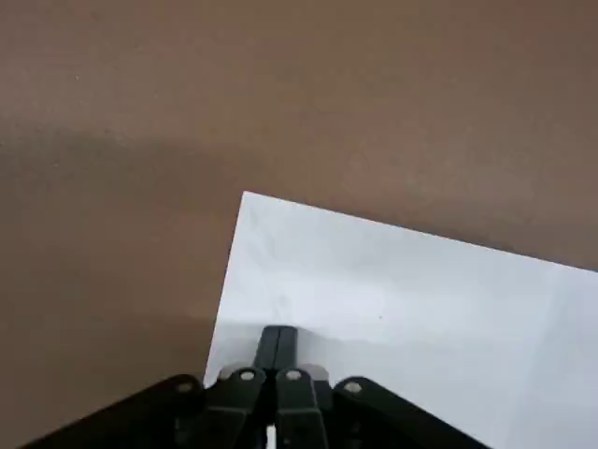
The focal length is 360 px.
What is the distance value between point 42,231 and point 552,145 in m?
0.215

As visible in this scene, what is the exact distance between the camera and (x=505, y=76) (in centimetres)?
14.8

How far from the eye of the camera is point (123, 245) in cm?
14.8

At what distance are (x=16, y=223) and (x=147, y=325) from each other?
2.60 inches

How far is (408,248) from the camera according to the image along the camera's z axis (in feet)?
0.509

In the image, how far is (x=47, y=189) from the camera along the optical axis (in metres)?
0.143

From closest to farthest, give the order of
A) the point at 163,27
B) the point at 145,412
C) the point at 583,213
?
the point at 145,412
the point at 163,27
the point at 583,213

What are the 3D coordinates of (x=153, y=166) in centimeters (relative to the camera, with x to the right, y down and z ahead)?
(-5.9, -2.5, 14.4)

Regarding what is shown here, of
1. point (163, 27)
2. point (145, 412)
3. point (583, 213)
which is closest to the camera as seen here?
point (145, 412)

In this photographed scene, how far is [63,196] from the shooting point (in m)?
0.144

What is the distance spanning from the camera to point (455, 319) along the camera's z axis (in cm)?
16.1

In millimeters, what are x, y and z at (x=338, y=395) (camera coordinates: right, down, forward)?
(11, 48, 104)

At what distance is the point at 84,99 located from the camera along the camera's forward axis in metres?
0.139

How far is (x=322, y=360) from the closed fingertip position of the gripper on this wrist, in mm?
20

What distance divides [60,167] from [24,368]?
87 mm

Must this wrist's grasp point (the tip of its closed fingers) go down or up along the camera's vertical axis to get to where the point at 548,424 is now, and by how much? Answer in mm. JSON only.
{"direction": "down", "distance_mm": 42}

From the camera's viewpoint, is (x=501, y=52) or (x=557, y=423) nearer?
(x=501, y=52)

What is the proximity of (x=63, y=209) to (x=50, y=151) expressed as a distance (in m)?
0.023

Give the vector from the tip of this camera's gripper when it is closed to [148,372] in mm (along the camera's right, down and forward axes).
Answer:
(-58, 11, 0)

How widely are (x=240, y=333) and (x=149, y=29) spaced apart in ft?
0.415

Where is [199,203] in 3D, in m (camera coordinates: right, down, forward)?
(-0.041, -0.011, 0.148)

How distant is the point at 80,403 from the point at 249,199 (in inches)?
4.56

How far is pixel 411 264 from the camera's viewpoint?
15.6 centimetres

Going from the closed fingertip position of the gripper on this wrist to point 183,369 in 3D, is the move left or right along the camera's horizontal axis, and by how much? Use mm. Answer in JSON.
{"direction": "left", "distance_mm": 43}

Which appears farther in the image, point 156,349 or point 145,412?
point 156,349

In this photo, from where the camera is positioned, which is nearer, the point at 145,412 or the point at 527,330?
the point at 145,412

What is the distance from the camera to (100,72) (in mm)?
138
